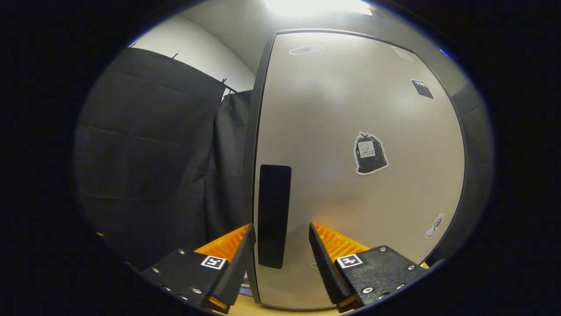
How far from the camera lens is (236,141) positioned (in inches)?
37.97

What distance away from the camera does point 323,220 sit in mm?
147

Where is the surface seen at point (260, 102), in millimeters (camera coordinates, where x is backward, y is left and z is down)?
(-183, 30, -95)

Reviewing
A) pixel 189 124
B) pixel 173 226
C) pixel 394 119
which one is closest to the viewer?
pixel 394 119

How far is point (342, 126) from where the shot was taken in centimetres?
15.3

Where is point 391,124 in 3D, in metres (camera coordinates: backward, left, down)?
(-0.134, -0.143, -0.054)

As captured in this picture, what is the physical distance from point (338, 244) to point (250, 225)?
3.70 inches

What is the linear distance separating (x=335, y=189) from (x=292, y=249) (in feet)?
0.347

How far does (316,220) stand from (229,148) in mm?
897

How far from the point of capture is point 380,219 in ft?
0.419

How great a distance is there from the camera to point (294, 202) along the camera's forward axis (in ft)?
0.520

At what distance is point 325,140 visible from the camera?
0.157 m

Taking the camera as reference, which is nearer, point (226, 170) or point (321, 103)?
point (321, 103)

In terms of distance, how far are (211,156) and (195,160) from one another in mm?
124

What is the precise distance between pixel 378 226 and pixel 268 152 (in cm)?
18.2

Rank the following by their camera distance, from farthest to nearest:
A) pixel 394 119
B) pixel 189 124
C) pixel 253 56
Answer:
pixel 253 56 > pixel 189 124 > pixel 394 119

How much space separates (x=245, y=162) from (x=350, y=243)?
156mm

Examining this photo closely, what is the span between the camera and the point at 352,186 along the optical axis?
14.4 cm

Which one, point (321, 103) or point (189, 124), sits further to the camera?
point (189, 124)

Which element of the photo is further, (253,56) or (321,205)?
(253,56)

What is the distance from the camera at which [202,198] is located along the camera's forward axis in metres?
0.774

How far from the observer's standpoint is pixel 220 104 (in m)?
1.024

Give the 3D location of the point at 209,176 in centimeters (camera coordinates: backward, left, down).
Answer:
(-83.2, 47.1, 11.1)
